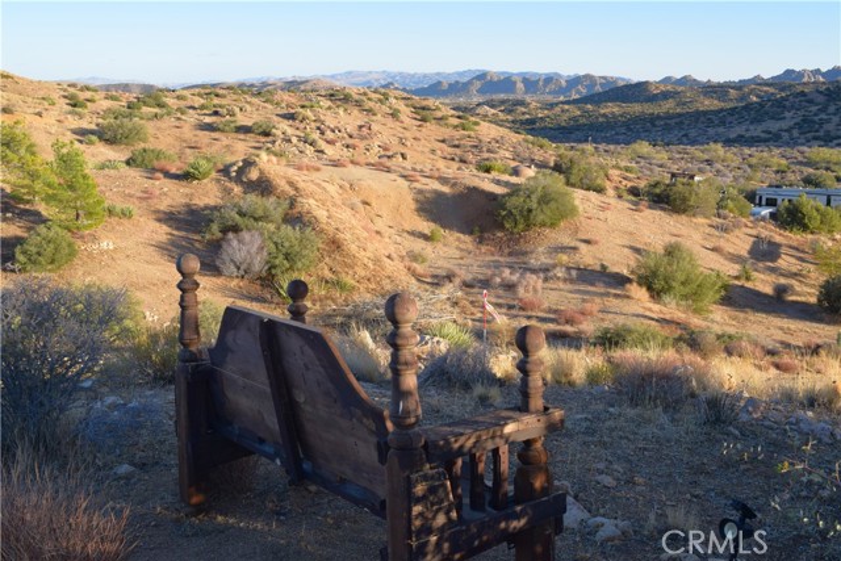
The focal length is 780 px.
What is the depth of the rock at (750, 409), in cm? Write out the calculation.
Endpoints: (739, 408), (764, 408)
Actual size: about 22.0 cm
Apparent size = 764 - 739 = 25 px
Depth = focal length * actual size / apparent size = 780 * 22.0 / 25 = 686.4 cm
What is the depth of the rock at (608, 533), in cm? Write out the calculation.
Endpoints: (594, 535), (622, 535)
Actual size: about 16.5 cm
Apparent size = 622 - 594 = 28 px
Depth = focal length * actual size / apparent size = 780 * 16.5 / 28 = 459.6 cm
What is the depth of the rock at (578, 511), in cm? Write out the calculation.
Endpoints: (569, 495), (570, 528)
Actual size: about 20.8 cm
Apparent size = sqrt((570 - 569)^2 + (528 - 495)^2) = 33 px
Depth = focal length * actual size / apparent size = 780 * 20.8 / 33 = 491.6 cm
